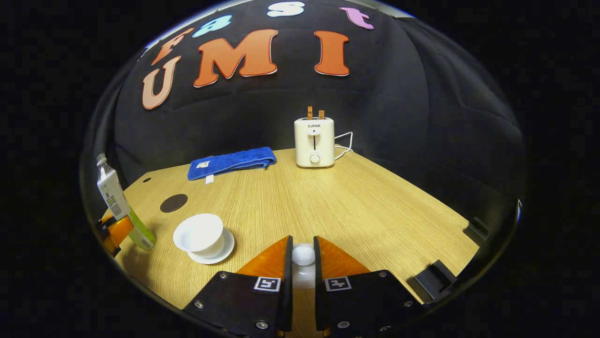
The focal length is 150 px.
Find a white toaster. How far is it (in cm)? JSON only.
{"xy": [313, 130], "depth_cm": 42.2}
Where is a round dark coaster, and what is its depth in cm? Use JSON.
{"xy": [176, 201], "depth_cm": 29.7}
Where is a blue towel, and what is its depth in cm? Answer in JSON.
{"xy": [257, 157], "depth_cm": 51.8}
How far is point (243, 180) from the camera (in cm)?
41.6
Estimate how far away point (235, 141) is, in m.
0.614
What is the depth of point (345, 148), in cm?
66.3
